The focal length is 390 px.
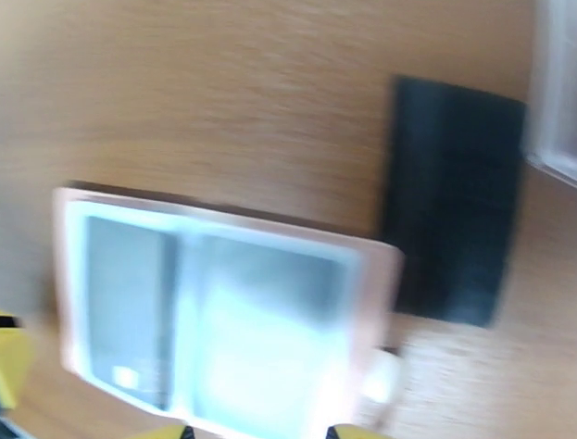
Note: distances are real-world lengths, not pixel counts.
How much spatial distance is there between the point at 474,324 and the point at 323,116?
9.5 centimetres

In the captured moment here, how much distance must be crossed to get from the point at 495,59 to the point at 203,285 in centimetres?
14.0

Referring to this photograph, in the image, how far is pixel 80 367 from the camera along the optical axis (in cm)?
18.2

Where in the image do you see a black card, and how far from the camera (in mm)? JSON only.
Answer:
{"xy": [451, 206], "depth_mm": 128}

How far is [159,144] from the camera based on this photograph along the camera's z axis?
15.6 centimetres

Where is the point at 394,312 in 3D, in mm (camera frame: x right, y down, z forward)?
(39, 34, 138)

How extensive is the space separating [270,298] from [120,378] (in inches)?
3.65

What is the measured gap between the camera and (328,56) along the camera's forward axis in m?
0.134

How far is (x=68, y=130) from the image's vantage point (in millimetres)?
170

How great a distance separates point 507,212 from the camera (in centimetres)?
12.3

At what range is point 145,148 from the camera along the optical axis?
0.521 ft

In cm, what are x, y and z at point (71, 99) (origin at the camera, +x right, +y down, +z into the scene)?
(-10.9, -6.2, 16.8)

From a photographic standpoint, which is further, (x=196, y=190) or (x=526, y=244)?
(x=196, y=190)

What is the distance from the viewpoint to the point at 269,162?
0.145 metres

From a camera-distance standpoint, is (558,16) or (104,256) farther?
(104,256)

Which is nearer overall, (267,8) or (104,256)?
(267,8)

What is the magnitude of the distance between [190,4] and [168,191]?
0.083m

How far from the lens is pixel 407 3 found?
0.123m
